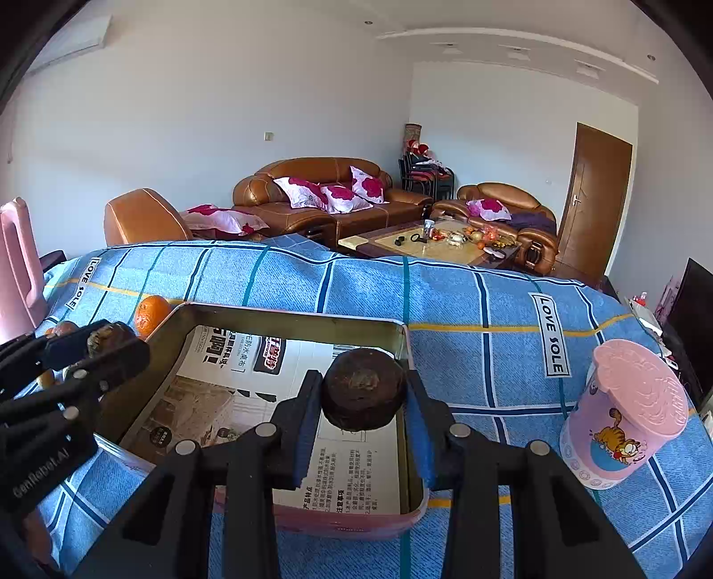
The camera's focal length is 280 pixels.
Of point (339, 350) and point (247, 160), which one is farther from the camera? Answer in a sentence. Between point (247, 160) and point (339, 350), the greater distance from the camera belongs to point (247, 160).
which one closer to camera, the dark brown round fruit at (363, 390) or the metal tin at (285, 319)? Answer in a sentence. Between the dark brown round fruit at (363, 390) and the metal tin at (285, 319), the one more in the foreground is the dark brown round fruit.
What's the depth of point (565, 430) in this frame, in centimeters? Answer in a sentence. Along the camera's viewing axis, point (565, 430) is 15.9 centimeters out.
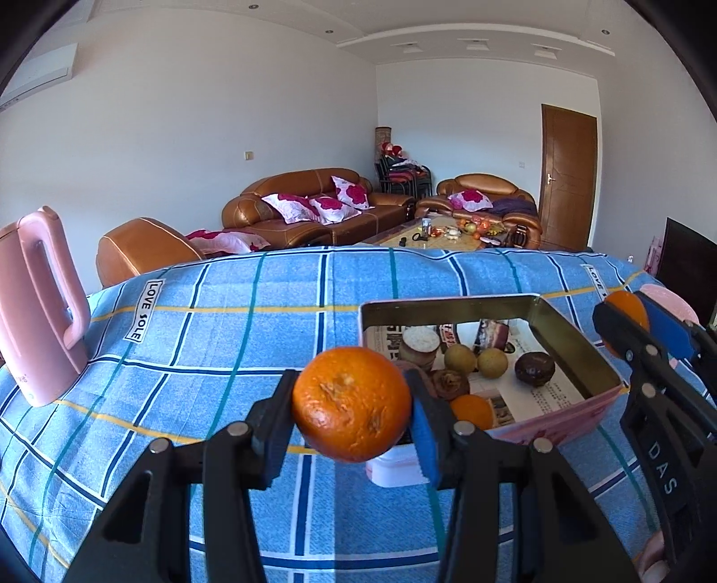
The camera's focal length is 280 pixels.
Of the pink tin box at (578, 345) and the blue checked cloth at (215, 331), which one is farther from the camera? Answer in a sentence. Between the blue checked cloth at (215, 331) and the pink tin box at (578, 345), the greater distance from the camera belongs to the blue checked cloth.
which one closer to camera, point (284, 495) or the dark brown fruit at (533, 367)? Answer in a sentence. Between point (284, 495) and the dark brown fruit at (533, 367), the one more in the foreground is point (284, 495).
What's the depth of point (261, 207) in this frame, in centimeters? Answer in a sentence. Along the camera's viewing axis, point (261, 207) is 216.5 centimeters out.
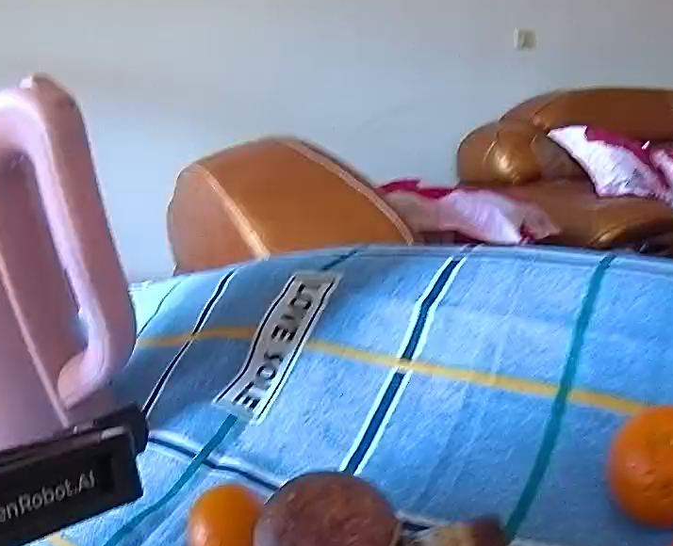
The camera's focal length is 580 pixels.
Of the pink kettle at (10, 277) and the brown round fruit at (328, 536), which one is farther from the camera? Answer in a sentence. Between the brown round fruit at (328, 536) and the pink kettle at (10, 277), the greater distance from the camera belongs to the pink kettle.
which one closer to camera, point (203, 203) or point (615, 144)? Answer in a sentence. Between point (203, 203) and point (615, 144), the one more in the foreground is point (203, 203).
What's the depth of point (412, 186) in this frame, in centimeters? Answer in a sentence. Along the camera's viewing axis, point (412, 186) is 184.1 centimeters out.
